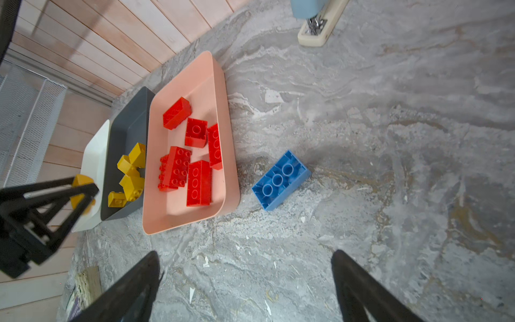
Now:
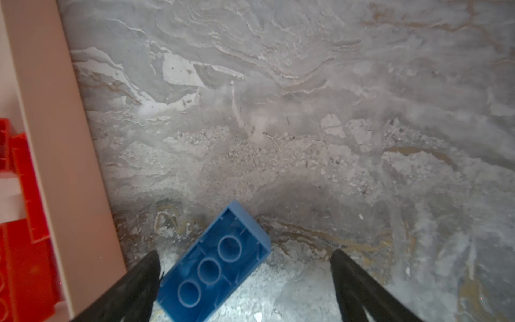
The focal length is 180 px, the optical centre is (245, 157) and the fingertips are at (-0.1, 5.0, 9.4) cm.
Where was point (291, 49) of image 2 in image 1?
[331, 77]
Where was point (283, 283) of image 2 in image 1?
[318, 201]
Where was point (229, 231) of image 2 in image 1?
[288, 162]
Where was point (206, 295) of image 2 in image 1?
[275, 190]
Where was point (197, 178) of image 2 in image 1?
[276, 145]
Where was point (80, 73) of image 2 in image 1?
[229, 104]
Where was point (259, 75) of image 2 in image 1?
[312, 93]
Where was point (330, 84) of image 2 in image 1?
[354, 91]
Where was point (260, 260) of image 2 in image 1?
[301, 174]
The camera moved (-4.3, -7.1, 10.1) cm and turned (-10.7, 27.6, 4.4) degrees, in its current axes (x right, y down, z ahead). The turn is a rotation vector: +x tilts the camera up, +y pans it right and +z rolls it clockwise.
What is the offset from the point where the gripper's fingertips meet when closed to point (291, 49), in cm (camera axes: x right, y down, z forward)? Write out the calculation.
In image 1: (331, 77)
Lens distortion: small
Without the rotation = (331, 77) rotated by (10.7, -27.6, -4.4) degrees = (235, 40)
Shift in x = 235 − 291 = -56 px
Pixels from centre = 235 − 245 = -10 px
Depth = (focal length × move right − pixels from centre × move ahead) / shift = (180 × (-4.3) − (-10) × 10.1) / (-56) = (-774 − (-101)) / (-56) = -673 / (-56) = 12.0 cm
Right of the camera ≈ 3.1 cm
Down from the camera ≈ -6.8 cm
From the fingertips = (right, down, depth) − fingertips = (3.1, -6.8, 12.0) − (-0.1, 5.0, 9.4) = (3.2, -11.8, 2.6) cm
Between the fingers? no
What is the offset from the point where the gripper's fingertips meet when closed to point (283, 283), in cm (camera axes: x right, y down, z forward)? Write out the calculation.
In image 1: (318, 201)
Lens distortion: small
Without the rotation = (318, 201) rotated by (10.7, -27.6, -4.4) degrees = (228, 162)
Shift in y = 162 − 283 = -121 px
Pixels from centre = 162 − 157 = 5 px
Depth = (focal length × move down − pixels from centre × move ahead) / shift = (180 × (-7.1) − 5 × 10.1) / (-121) = (-1278 − 50.5) / (-121) = -1328.5 / (-121) = 11.0 cm
Right of the camera ≈ 2.4 cm
Down from the camera ≈ 7.2 cm
From the fingertips = (right, down, depth) − fingertips = (2.4, 7.2, 11.0) − (-0.1, 5.0, 9.4) = (2.5, 2.2, 1.6) cm
Between the fingers? no
